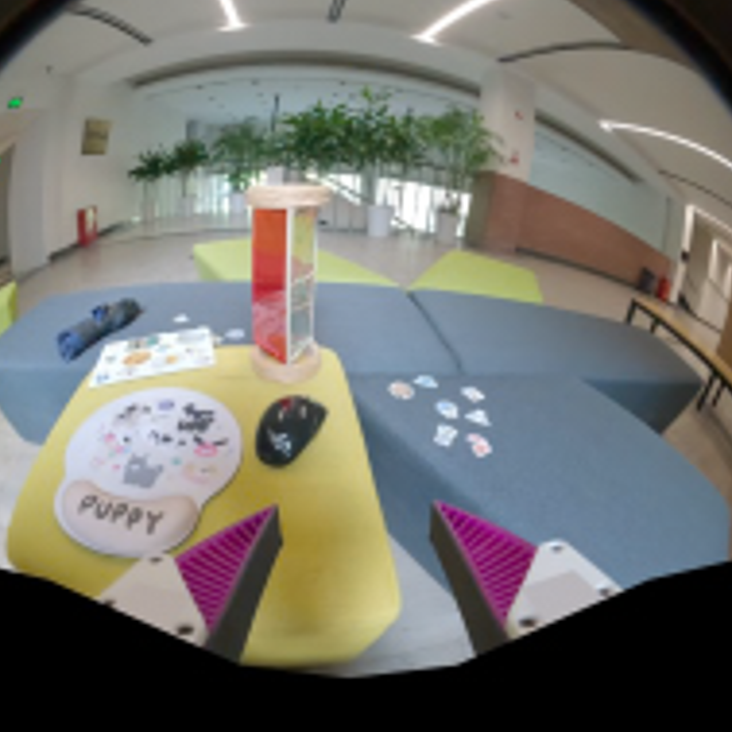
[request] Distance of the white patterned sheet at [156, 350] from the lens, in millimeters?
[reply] 481 millimeters
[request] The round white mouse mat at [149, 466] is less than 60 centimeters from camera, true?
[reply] yes
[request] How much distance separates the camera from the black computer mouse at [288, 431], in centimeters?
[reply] 33.2 centimeters
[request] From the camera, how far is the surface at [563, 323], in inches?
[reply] 38.6 inches
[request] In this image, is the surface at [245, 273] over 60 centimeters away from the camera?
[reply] yes
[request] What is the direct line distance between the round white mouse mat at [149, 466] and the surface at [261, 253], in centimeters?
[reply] 28.3 centimeters
